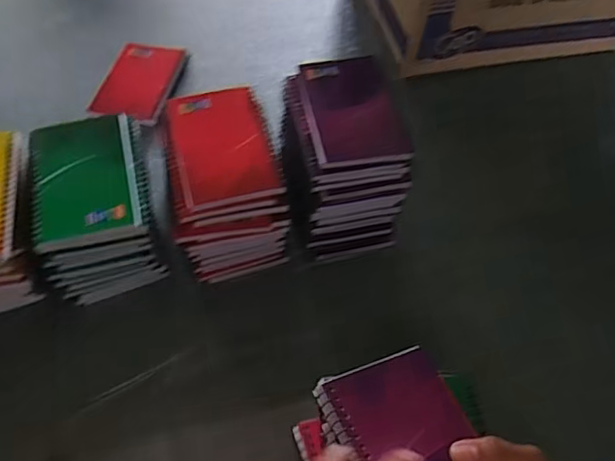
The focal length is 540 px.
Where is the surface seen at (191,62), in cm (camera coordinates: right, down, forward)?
(-15.1, -22.0, 70.4)

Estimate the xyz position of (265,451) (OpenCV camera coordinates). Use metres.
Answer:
(-0.033, 0.178, 0.429)

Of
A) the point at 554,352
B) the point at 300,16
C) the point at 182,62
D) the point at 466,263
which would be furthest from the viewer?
the point at 300,16

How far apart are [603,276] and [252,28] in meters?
0.54

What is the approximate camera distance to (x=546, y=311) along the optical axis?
0.49 meters

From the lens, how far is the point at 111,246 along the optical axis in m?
0.46

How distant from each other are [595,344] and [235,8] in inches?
25.12

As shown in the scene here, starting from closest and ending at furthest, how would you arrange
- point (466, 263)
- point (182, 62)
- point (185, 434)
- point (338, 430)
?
point (338, 430)
point (185, 434)
point (466, 263)
point (182, 62)

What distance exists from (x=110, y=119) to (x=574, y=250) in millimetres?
440

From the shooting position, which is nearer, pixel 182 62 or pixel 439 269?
pixel 439 269

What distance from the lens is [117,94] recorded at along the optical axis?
2.106 ft

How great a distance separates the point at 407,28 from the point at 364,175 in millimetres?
272

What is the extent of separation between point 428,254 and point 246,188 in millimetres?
235

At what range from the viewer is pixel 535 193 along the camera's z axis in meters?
0.52

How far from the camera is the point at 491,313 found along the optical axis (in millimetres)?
534

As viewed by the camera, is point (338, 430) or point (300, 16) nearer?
point (338, 430)

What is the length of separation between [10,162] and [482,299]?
458 millimetres

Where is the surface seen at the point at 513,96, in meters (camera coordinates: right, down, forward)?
(0.264, -0.172, 0.693)

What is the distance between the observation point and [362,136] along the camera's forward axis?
0.48 meters

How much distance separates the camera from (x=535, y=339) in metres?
0.49

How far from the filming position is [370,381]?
13.37 inches

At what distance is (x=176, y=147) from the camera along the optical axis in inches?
18.80
